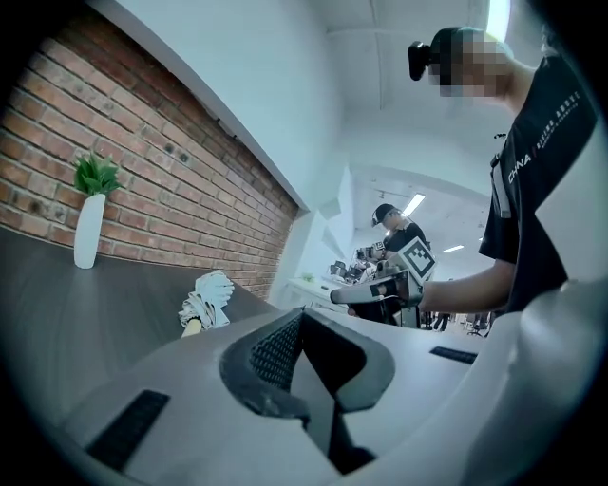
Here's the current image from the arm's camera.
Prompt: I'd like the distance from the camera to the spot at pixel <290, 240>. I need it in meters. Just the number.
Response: 1.394

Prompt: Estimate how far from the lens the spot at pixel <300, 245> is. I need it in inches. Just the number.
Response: 53.2

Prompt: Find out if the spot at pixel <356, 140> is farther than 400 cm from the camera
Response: no

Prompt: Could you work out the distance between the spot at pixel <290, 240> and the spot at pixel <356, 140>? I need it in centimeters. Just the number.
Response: 146.9

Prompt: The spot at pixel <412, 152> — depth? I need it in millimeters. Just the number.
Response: 1262

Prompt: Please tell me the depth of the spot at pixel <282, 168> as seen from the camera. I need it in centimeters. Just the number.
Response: 82.9

